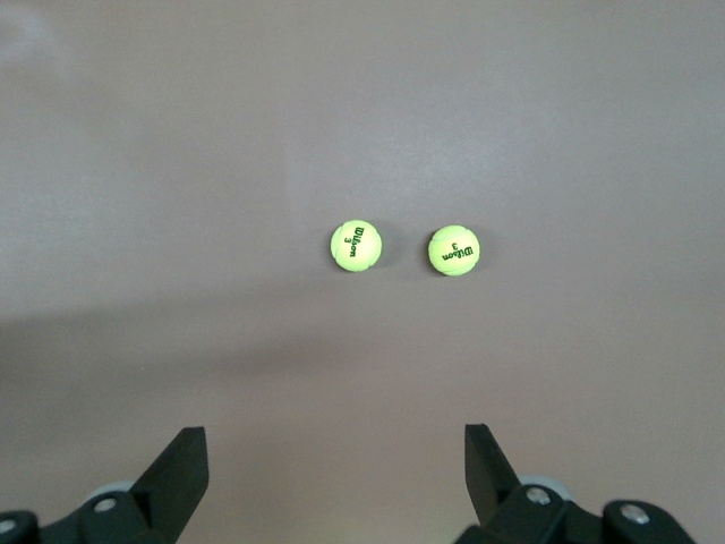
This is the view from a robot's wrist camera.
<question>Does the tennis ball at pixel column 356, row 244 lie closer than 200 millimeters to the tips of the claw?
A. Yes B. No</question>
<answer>B.</answer>
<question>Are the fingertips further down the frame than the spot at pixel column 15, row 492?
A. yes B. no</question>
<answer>B.</answer>
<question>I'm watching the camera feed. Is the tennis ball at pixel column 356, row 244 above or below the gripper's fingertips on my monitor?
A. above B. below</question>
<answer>A.</answer>
